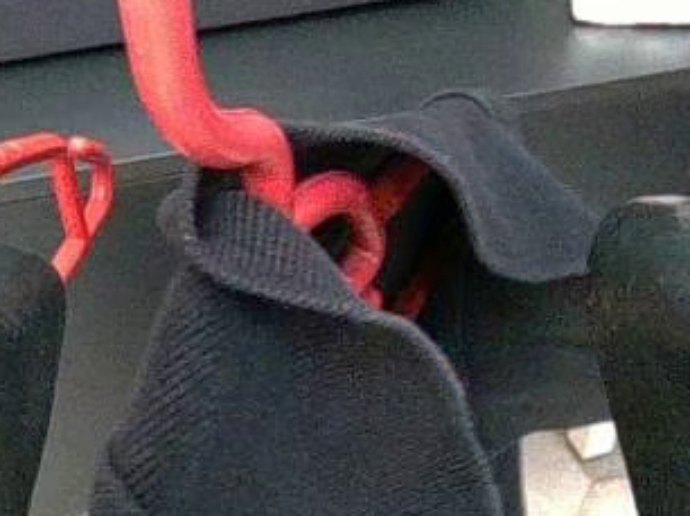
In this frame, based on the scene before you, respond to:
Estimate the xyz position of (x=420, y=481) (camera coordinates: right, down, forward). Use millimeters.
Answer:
(11, 31, 130)

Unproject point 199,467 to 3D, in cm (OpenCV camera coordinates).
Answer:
(-1.9, 2.7, 11.7)

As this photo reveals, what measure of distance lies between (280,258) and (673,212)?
0.043 m

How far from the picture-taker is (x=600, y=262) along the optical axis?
10.0cm

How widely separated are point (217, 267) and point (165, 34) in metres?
0.028

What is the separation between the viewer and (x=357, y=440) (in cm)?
12.5

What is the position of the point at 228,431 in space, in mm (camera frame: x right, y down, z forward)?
(-15, 22, 117)

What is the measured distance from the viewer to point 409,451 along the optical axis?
12.7cm

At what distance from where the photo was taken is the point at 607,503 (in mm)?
900

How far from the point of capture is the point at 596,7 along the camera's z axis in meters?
0.678

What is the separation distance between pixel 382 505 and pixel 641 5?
618 mm

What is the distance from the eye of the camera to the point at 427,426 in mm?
124

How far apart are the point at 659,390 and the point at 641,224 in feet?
0.057

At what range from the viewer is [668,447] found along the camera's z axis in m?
0.085

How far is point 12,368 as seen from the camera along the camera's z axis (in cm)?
8.1

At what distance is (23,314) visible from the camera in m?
0.085
